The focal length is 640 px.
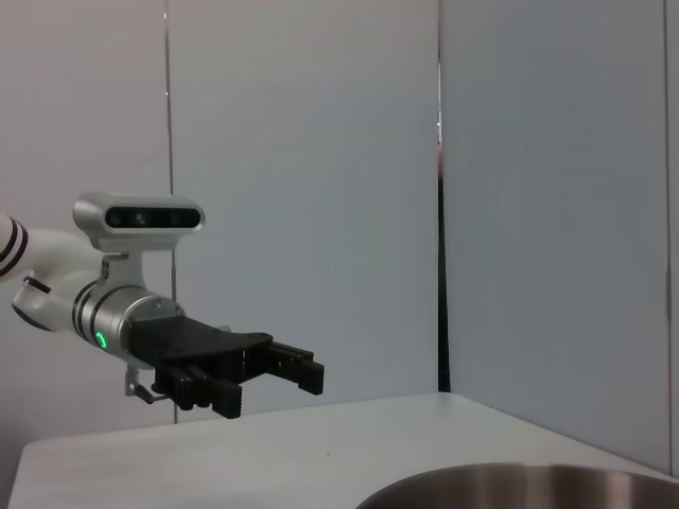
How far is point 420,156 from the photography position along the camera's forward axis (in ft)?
3.224

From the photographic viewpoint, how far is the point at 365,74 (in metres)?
0.939

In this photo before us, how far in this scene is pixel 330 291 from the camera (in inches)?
36.71

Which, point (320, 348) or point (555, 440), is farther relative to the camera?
point (320, 348)

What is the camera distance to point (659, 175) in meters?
0.628

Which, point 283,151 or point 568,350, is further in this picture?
point 283,151

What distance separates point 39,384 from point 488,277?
1.951 ft

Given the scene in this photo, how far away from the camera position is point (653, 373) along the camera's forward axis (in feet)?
2.117

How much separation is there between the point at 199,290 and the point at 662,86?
59.1 centimetres

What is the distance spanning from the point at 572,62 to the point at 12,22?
0.655 meters

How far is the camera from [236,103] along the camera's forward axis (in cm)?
87.1

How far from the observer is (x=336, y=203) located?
93.1 cm

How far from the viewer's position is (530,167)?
80.2 cm

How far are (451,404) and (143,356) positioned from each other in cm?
59.5

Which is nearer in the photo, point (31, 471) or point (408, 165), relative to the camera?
point (31, 471)

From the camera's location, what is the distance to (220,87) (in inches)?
33.98

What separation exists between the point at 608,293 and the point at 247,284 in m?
0.459

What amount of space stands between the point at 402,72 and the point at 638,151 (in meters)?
0.411

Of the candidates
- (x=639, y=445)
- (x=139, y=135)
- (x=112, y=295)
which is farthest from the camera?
(x=139, y=135)

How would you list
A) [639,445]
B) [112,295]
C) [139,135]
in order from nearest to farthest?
[112,295]
[639,445]
[139,135]

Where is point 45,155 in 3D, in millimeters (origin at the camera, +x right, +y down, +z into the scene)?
(-367, -123, 788)

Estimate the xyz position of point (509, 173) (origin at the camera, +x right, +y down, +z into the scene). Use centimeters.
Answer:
(21.3, -10.8, 84.1)

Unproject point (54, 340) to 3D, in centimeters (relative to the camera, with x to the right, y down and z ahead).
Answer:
(-35.9, 10.4, 79.7)
